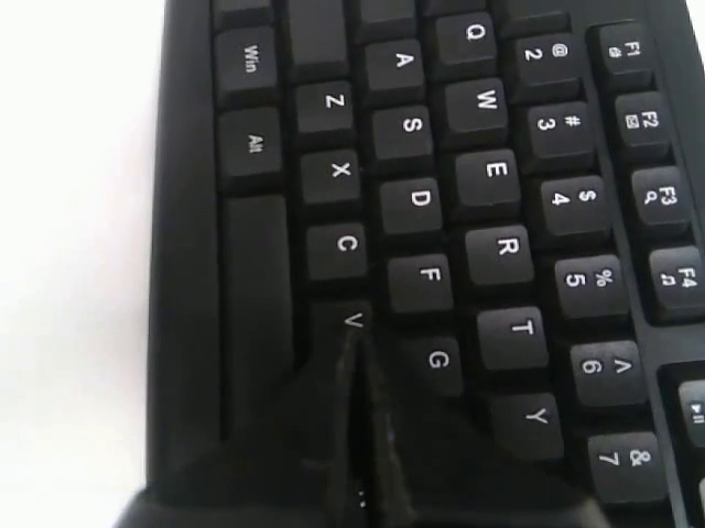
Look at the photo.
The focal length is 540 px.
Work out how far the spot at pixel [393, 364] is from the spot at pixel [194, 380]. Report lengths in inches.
About 2.3 inches apart.
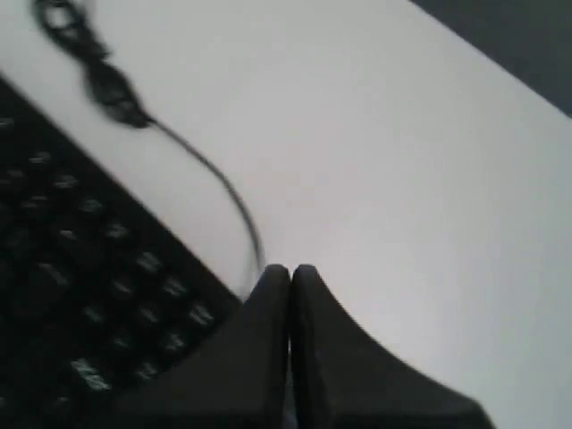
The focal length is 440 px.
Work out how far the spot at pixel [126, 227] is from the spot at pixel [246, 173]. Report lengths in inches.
About 3.0 inches apart.
